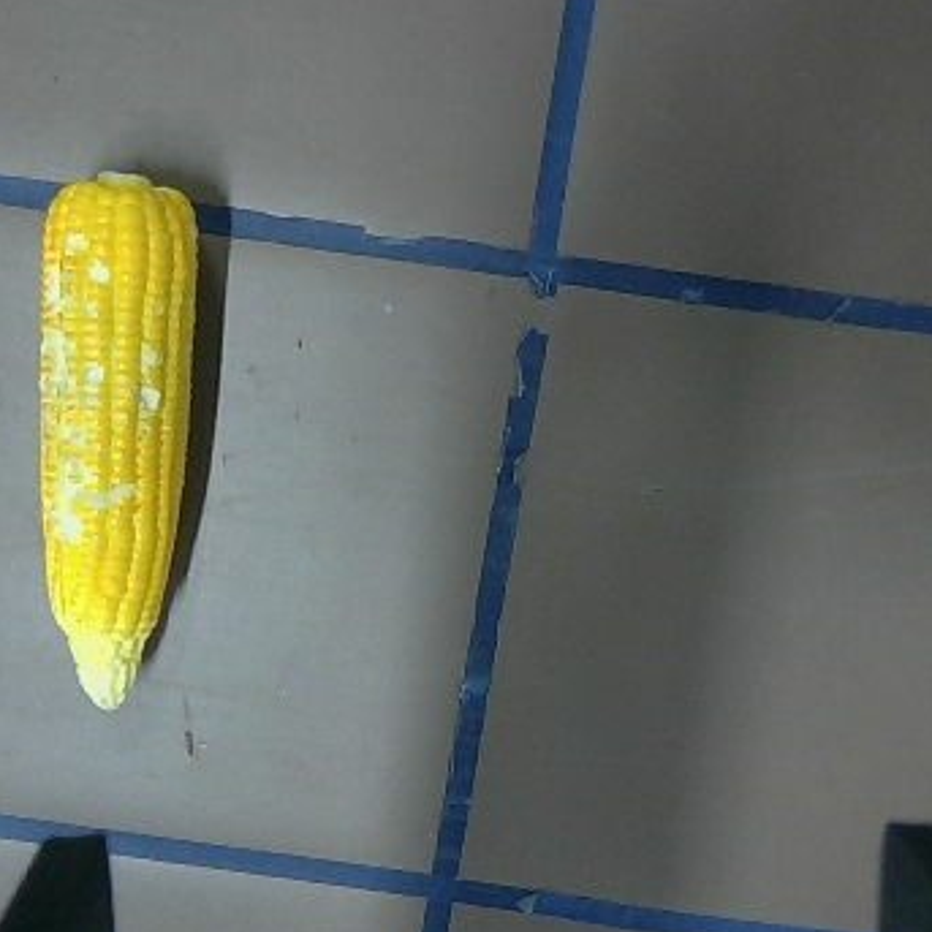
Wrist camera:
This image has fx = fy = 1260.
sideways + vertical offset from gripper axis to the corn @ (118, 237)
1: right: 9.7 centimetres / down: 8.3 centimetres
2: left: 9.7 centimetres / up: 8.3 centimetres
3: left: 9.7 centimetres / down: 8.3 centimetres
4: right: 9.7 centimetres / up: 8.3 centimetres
2
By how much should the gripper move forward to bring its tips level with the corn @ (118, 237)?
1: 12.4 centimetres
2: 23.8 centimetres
2
